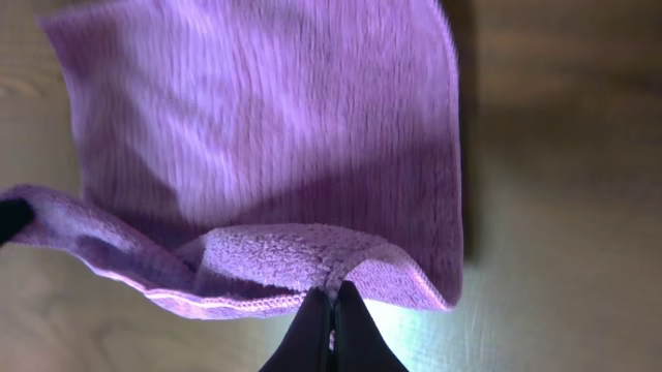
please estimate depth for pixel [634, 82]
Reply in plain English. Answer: The z-distance from the camera to pixel [634, 82] is 12.5 centimetres.
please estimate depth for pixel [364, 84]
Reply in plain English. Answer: The z-distance from the camera to pixel [364, 84] is 16.9 centimetres.
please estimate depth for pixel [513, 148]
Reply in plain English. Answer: The z-distance from the camera to pixel [513, 148] is 14.4 centimetres.
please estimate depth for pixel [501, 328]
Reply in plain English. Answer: The z-distance from the camera to pixel [501, 328] is 15.3 centimetres.
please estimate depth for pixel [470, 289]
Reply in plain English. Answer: The z-distance from the camera to pixel [470, 289] is 15.8 centimetres.
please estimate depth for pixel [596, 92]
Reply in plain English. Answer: The z-distance from the camera to pixel [596, 92] is 13.0 centimetres.
